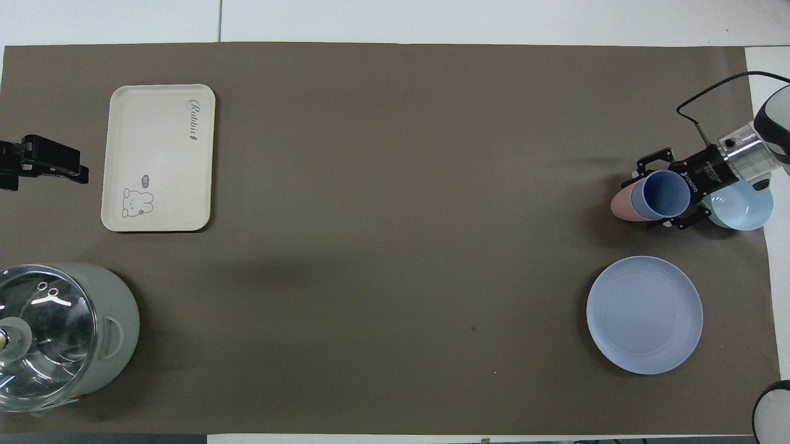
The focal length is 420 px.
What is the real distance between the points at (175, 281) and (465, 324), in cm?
58.2
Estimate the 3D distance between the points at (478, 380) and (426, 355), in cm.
11.0
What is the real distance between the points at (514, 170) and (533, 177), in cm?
4.2
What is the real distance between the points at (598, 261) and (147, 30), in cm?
106.6
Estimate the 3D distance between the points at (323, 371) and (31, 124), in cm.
79.7
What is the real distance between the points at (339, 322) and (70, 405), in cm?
52.7
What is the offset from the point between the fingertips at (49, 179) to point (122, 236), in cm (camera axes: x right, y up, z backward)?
-11.3, -8.2, -31.7
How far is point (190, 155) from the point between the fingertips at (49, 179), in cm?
35.0
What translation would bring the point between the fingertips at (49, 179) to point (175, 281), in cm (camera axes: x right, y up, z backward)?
-0.2, -17.2, -30.9
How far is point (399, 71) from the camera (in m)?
0.896
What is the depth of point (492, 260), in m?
0.848
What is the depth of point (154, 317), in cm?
83.7
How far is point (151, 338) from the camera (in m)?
0.823
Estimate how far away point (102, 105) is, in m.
0.884
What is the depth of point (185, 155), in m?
0.872
